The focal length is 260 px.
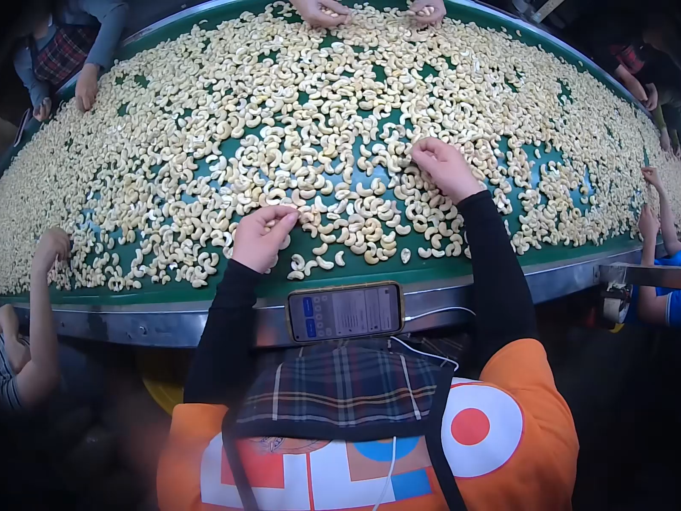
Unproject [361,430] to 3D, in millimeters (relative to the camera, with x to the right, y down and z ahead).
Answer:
(15, 142, 179)

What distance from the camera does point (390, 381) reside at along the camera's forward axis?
212 millimetres

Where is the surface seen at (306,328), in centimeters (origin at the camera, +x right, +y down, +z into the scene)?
(-4.8, 10.1, 35.2)

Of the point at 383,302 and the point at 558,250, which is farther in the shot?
the point at 558,250

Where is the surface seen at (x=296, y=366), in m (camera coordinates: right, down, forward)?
(-0.044, 0.109, 0.239)

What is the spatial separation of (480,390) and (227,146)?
472mm

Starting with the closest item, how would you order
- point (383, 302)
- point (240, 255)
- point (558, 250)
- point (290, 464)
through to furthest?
point (290, 464) → point (240, 255) → point (383, 302) → point (558, 250)

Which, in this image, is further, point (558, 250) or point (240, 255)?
point (558, 250)

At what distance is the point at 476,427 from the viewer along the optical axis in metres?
0.159

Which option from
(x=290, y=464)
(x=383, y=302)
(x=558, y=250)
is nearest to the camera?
(x=290, y=464)

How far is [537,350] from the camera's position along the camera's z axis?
24.1cm

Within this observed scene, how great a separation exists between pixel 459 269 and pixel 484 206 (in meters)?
0.127

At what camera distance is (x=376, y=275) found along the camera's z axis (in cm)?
39.6

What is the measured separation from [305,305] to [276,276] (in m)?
0.070

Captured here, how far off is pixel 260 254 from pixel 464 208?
0.936ft

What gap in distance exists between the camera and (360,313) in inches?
13.97

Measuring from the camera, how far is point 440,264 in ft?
1.328

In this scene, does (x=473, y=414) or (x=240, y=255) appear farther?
(x=240, y=255)

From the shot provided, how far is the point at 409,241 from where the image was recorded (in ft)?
1.294

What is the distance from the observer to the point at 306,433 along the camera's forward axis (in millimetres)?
175

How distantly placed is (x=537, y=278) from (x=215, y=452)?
0.529 meters

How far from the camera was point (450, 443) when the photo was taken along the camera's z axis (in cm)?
15.7

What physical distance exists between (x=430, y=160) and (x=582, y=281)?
46.9cm
